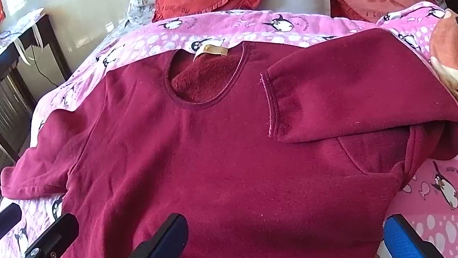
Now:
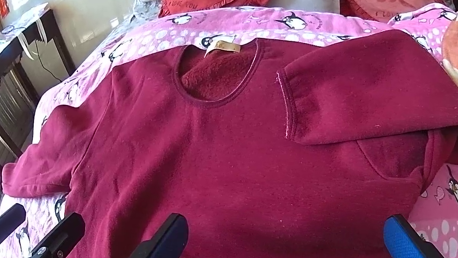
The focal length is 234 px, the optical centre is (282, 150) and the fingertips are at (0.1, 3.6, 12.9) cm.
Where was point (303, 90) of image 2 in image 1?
[286, 90]
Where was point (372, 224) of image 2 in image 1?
[353, 218]
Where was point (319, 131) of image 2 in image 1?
[301, 129]
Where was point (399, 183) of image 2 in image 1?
[379, 178]
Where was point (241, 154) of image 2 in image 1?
[226, 153]
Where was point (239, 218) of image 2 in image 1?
[224, 213]
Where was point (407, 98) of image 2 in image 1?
[387, 95]
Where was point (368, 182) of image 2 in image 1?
[348, 177]
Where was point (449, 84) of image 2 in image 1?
[431, 80]
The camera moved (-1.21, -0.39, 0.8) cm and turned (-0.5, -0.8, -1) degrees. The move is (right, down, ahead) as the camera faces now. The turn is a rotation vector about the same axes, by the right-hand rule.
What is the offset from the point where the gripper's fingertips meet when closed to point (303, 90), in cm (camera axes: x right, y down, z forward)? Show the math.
In image 1: (286, 90)
Lens distortion: small
Without the rotation = (286, 90) rotated by (0.5, 0.8, 1) degrees = (290, 88)
Shift in x = 290 - 303 = -13 px
Pixels from centre = 290 - 282 = 8 px
Depth = (focal length * move right - pixels from centre * move ahead) / shift = (234 * (-1.21) - 8 * 0.8) / (-13) = (-283.14 - 6.4) / (-13) = -289.54 / (-13) = 22.3 cm
Right of the camera ≈ 2.1 cm
Down from the camera ≈ -5.9 cm
From the fingertips = (right, down, depth) - fingertips = (2.1, -5.9, 22.3) - (0.1, 3.6, 12.9) = (2.0, -9.5, 9.4) cm
Would the fingertips close on that exact spot? no
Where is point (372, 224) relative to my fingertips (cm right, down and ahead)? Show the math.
In image 1: (353, 218)
Lens distortion: too large to triangulate
Estimated depth ≈ 15.3 cm
Right of the camera ≈ 6.5 cm
Down from the camera ≈ 5.3 cm
From the fingertips = (right, down, depth) - fingertips = (6.5, 5.3, 15.3) - (0.1, 3.6, 12.9) = (6.4, 1.7, 2.4) cm
Would the fingertips close on that exact spot? no
